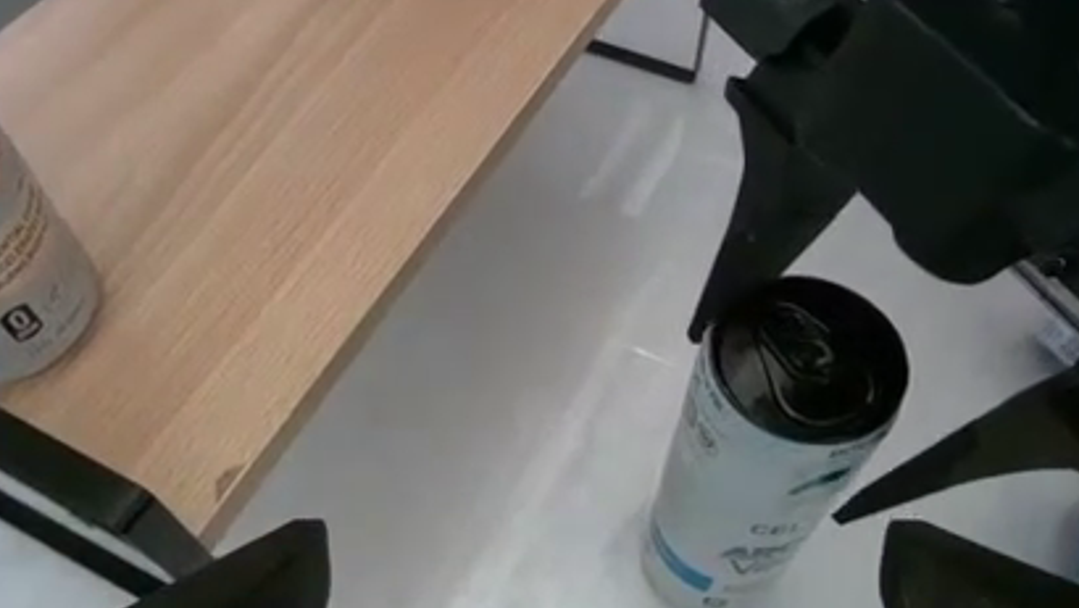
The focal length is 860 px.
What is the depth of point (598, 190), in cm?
47.1
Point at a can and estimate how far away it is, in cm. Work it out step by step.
Pixel: (803, 369)
Edges: (688, 392), (832, 499)
Size in the image = √((832 − 688)² + (499 − 392)²) = 179 px
Physical size ≈ 5.1 cm
Depth = focal length × physical size / size in the image = 860 × 5.1 / 179 = 24.5 cm
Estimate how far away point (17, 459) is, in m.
0.191
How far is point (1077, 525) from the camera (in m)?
0.370
